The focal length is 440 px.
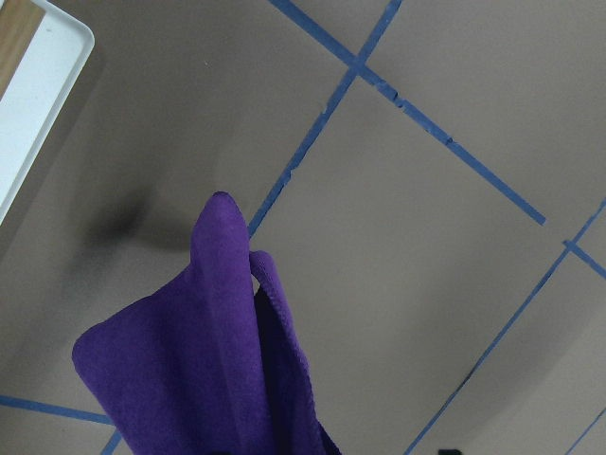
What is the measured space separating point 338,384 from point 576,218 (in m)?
0.363

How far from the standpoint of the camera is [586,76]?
46.6cm

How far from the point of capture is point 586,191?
1.777 ft

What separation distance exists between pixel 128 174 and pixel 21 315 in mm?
144

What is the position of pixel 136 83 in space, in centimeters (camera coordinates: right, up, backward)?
(-11.9, 10.5, -31.5)

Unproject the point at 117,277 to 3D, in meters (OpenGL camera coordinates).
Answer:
(-0.155, -0.039, -0.369)

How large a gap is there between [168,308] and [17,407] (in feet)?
0.708

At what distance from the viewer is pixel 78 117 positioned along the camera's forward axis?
31.0 centimetres

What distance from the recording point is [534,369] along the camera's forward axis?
0.665 m

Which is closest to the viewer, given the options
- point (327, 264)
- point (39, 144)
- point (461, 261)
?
point (39, 144)

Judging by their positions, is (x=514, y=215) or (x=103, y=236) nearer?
(x=103, y=236)

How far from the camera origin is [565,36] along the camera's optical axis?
43.5 centimetres

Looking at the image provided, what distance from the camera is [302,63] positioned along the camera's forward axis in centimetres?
35.2

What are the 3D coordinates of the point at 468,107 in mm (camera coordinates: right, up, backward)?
(160, 119, -427)

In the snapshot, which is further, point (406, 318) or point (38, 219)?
point (406, 318)

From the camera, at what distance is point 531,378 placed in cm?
67.3

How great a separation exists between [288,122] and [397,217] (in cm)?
15.7

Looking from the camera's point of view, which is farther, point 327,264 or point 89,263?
point 327,264

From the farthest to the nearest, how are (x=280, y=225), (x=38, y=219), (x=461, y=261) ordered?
1. (x=461, y=261)
2. (x=280, y=225)
3. (x=38, y=219)

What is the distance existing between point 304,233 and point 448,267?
0.193 metres

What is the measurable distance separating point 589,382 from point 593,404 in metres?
0.077

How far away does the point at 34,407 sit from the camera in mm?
388

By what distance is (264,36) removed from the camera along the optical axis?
33.3 cm
